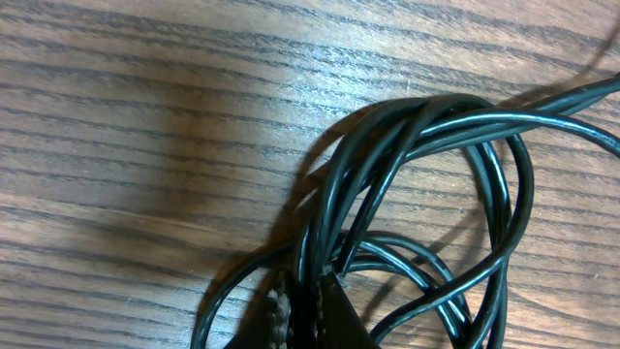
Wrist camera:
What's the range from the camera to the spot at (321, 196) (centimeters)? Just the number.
9.4

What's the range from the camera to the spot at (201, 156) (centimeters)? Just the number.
9.5

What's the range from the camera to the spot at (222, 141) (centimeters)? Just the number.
9.6

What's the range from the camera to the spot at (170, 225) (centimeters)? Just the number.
9.7

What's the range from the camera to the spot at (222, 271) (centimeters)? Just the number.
10.3

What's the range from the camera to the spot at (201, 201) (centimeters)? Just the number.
9.8

